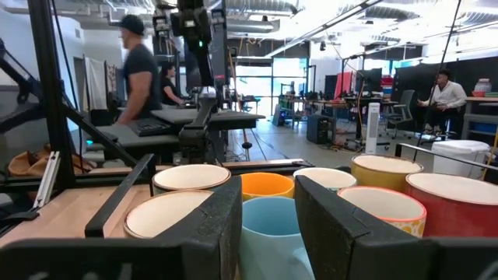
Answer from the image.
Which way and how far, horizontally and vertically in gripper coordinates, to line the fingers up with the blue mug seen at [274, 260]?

You'd move 1.4 cm to the right and 12.4 cm down.

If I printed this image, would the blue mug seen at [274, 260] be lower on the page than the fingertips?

Yes.

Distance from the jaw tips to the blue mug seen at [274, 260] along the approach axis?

About 7.8 cm along the axis.

